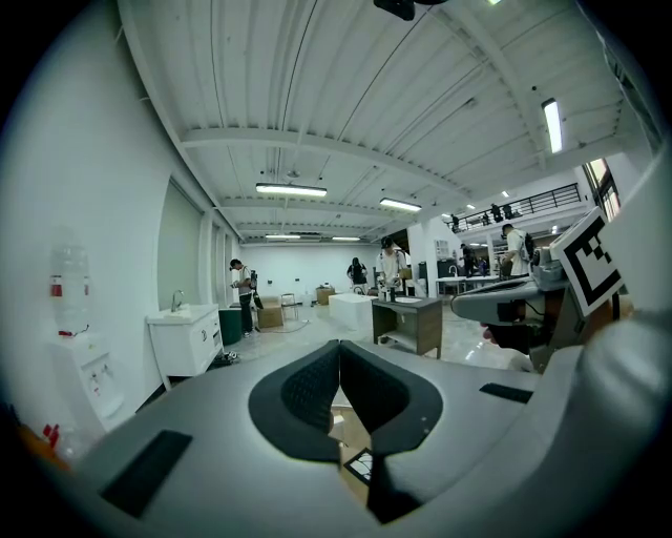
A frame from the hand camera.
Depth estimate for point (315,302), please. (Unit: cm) 550.5
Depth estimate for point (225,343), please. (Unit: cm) 230.7
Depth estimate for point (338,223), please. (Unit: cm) 519.9
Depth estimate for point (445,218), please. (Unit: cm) 473.5
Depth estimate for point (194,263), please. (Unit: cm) 246.4
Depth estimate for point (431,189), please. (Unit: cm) 323.6
